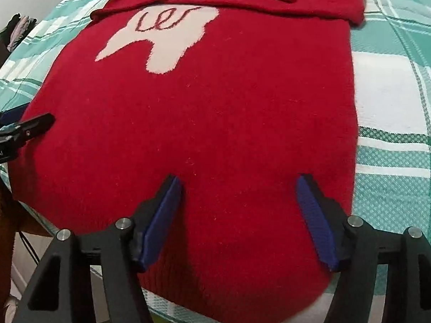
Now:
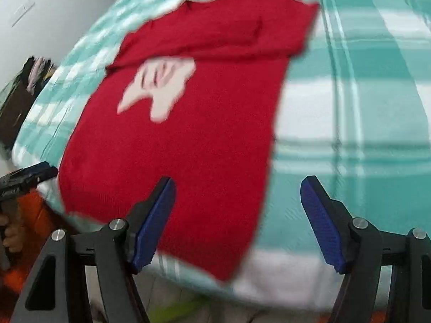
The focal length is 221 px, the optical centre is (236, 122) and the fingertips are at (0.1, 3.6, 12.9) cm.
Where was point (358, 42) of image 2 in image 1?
[414, 26]
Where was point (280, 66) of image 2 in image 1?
[341, 28]
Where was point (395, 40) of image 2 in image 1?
out of view
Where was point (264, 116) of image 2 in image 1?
[336, 81]
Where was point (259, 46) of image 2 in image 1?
[306, 4]
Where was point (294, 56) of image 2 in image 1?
[352, 23]
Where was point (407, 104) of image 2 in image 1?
out of view
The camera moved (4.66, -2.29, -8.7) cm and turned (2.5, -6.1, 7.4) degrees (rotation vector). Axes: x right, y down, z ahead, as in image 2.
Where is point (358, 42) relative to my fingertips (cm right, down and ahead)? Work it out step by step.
Match in image 1: (414, 26)
Lens distortion: too large to triangulate
Depth by eye ≈ 23.8 cm
Right of the camera ≈ 15.6 cm
Down from the camera ≈ -10.3 cm
From the fingertips = (right, down, depth) - fingertips = (15.6, -10.3, 23.8) - (0.1, 3.6, 12.9) = (15.5, -13.9, 10.9) cm
Between the fingers? no
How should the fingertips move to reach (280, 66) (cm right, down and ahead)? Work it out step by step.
Match in image 1: (341, 28)
Lens distortion: too large to triangulate
Depth by eye ≈ 24.6 cm
Right of the camera ≈ 5.1 cm
Down from the camera ≈ -6.4 cm
From the fingertips = (right, down, depth) - fingertips = (5.1, -6.4, 24.6) - (0.1, 3.6, 12.9) = (5.0, -10.0, 11.7) cm
Between the fingers? no
